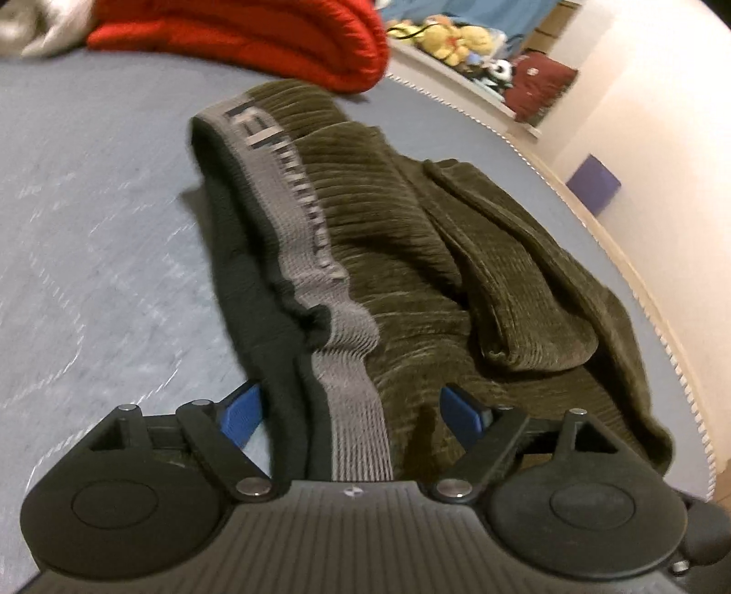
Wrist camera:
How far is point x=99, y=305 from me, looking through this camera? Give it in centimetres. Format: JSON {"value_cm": 13.2}
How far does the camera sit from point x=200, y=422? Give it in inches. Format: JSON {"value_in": 3.3}
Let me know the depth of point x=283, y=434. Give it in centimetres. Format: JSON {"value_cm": 12.9}
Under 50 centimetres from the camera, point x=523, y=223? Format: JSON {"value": true}
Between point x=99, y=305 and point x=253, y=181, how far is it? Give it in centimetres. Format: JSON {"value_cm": 10.4}
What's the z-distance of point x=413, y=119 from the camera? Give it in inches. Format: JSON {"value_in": 24.8}
